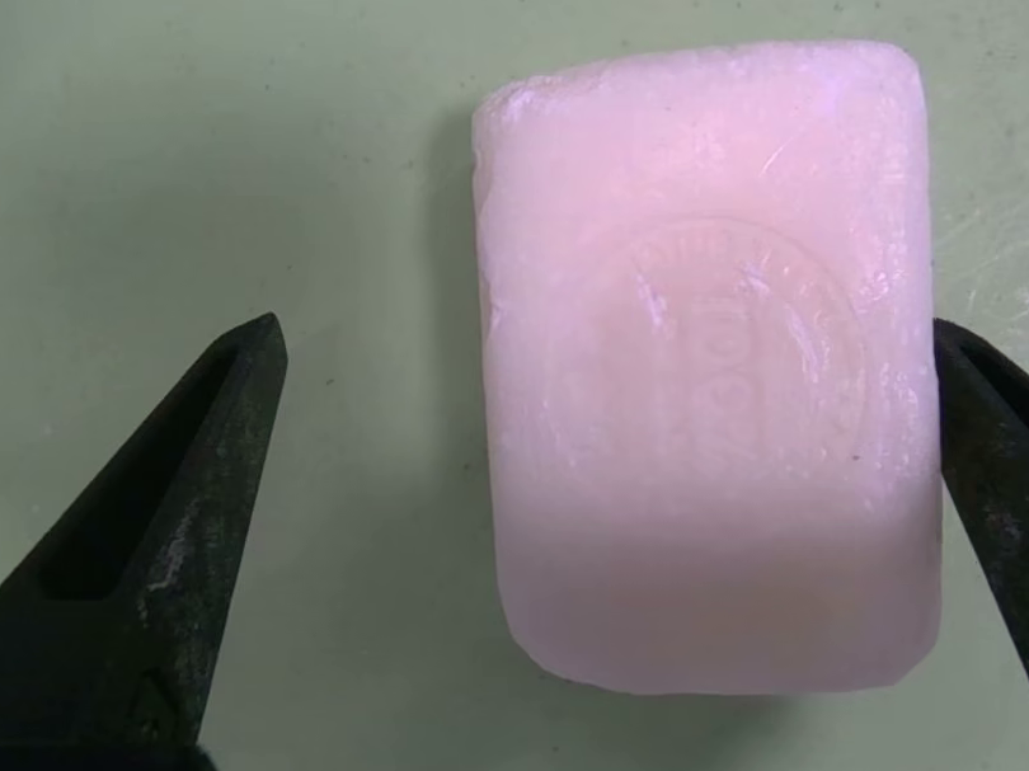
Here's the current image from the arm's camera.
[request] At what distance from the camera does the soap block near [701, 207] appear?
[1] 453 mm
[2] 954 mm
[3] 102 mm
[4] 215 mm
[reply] 3
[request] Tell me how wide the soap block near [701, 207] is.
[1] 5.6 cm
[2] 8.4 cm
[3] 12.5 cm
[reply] 1
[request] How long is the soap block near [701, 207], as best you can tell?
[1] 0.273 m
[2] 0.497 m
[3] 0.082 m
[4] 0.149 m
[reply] 3
